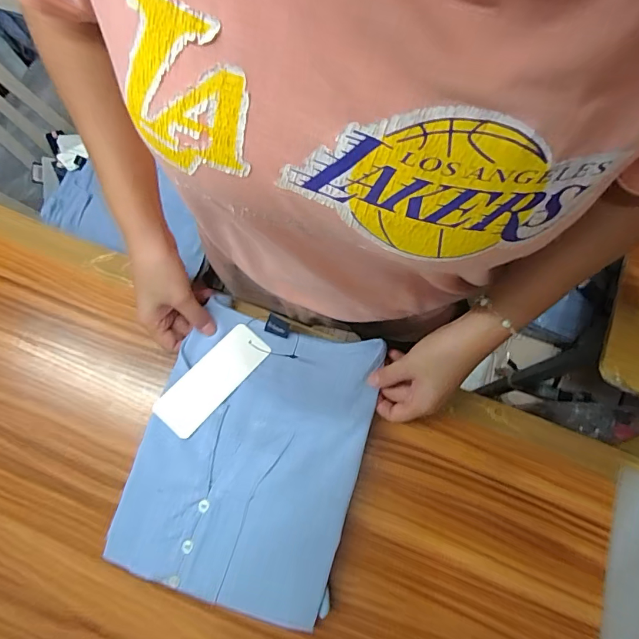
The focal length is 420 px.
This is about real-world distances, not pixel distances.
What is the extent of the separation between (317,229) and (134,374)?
32.4 cm

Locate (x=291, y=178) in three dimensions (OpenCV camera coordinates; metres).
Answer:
(-0.013, -0.065, 0.199)

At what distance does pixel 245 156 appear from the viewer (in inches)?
7.70

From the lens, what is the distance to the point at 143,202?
38.7cm

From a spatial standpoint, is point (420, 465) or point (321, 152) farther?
point (420, 465)

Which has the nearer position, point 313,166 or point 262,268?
point 313,166

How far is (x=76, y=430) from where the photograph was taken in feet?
1.486

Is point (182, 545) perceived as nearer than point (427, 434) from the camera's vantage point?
Yes

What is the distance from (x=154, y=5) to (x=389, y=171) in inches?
4.35

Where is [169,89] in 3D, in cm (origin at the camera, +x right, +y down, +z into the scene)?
(-6.4, -9.8, 18.4)

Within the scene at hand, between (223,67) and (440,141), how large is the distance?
3.60 inches

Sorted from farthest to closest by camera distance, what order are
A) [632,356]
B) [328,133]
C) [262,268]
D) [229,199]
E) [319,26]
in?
[632,356] > [262,268] > [229,199] > [328,133] > [319,26]

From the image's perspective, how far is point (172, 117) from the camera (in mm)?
192

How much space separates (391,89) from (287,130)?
0.153ft

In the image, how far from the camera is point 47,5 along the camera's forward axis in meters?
0.286

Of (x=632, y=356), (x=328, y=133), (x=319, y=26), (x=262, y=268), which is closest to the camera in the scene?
(x=319, y=26)

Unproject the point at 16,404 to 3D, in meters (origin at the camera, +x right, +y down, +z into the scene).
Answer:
(-0.330, 0.093, 0.461)

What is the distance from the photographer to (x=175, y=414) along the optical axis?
405 mm

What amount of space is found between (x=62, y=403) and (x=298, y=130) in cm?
42.7

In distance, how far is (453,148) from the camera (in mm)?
168

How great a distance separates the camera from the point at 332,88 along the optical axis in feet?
0.547

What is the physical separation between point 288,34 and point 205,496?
363 millimetres

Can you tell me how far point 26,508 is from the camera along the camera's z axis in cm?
43.2
